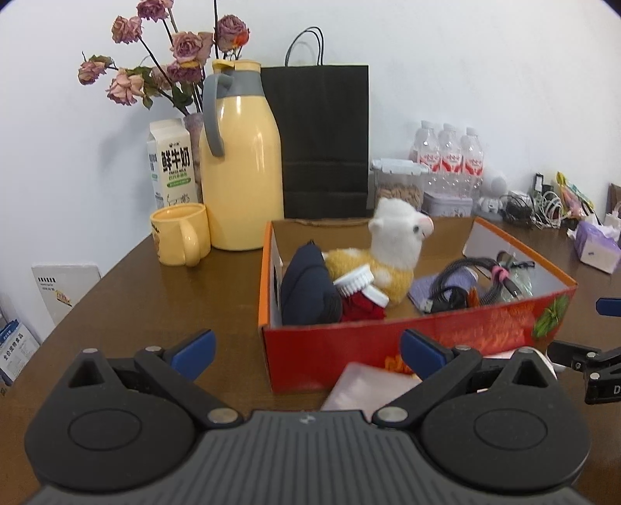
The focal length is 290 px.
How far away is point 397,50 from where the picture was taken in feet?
1.743

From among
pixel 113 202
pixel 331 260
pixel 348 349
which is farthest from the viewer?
pixel 113 202

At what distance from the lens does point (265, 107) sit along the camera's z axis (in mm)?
418

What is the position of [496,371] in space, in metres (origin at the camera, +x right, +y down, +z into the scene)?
(0.063, 0.038, 0.077)

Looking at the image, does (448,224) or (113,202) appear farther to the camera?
(113,202)

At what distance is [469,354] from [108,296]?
16.85 inches

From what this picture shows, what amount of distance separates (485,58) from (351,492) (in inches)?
34.32

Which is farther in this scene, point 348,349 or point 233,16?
point 233,16

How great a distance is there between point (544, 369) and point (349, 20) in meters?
0.734

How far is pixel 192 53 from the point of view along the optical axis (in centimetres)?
36.5

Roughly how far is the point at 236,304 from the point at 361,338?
0.186m

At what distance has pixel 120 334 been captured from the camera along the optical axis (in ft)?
0.892

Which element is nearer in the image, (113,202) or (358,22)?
(358,22)

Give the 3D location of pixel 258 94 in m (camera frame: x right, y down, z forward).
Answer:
(-0.081, -0.262, 0.403)

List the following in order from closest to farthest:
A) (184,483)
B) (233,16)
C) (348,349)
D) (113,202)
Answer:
1. (184,483)
2. (348,349)
3. (233,16)
4. (113,202)

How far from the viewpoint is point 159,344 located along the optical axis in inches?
10.37

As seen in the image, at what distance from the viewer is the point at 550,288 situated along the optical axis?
0.821ft

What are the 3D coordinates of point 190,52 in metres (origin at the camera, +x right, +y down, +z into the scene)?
(-0.199, -0.346, 0.362)

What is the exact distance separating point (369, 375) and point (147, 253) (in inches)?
17.55

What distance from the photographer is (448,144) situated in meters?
0.606

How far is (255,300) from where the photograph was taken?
339mm

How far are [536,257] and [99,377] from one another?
40.9cm

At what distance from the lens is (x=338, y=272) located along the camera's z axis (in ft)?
1.020
